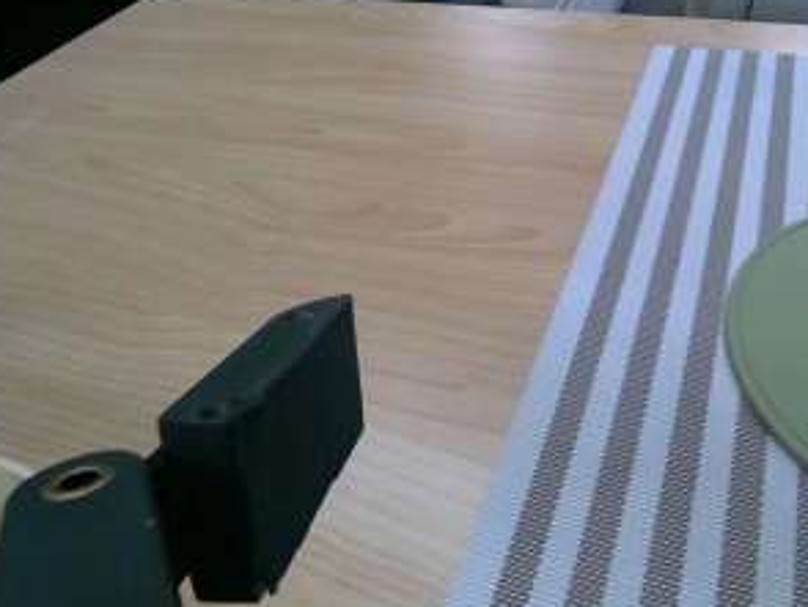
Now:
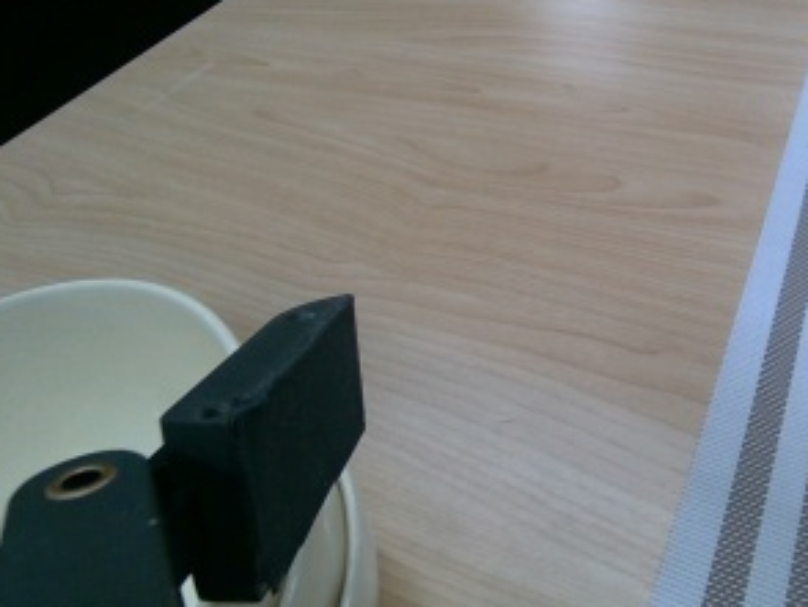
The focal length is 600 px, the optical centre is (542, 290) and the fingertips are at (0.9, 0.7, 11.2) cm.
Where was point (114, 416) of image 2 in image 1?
out of view
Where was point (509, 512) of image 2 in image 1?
[304, 561]
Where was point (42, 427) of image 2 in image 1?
out of view
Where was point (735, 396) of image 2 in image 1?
[532, 426]
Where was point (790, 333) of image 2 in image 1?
[590, 359]
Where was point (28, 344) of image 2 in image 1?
out of view
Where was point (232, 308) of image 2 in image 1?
[37, 371]
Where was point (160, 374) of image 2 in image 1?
out of view
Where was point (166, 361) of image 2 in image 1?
out of view
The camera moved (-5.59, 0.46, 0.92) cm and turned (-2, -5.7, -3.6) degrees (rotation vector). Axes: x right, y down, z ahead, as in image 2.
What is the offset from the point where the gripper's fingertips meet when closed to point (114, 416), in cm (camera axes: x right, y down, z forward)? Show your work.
In image 1: out of view, so can't triangulate
Estimated depth ≈ 15.7 cm
Right of the camera ≈ -11.4 cm
Down from the camera ≈ 3.3 cm
Offset = (right, down, depth) - fingertips = (-11.4, 3.3, 15.7) - (0.9, 0.7, 11.2) = (-12.3, 2.6, 4.5) cm
Would the fingertips close on that exact spot? no
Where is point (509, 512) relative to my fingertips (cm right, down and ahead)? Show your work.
In image 1: (304, 561)
Lens distortion: small
Without the rotation = (304, 561) rotated by (2, 5.7, 3.6) degrees = (359, 515)
Parallax in x = 359 - 509 = -150 px
Pixels from centre = 359 - 542 = -183 px
Depth = (focal length × move right - pixels from centre × move ahead) / parallax = (600 × (-5.59) - (-183) × 0.92) / (-150) = (-3354 - (-168.36)) / (-150) = -3185.64 / (-150) = 21.2 cm
Right of the camera = (x - centre x) × depth / focal length = (509 - 542) × 21.2 / 600 = -1.2 cm
Down from the camera = (y - centre y) × depth / focal length = (512 - 290) × 21.2 / 600 = 7.8 cm
Offset = (right, down, depth) - fingertips = (-1.2, 7.8, 21.2) - (0.9, 0.7, 11.2) = (-2.1, 7.1, 10.0) cm
Would the fingertips close on that exact spot? no
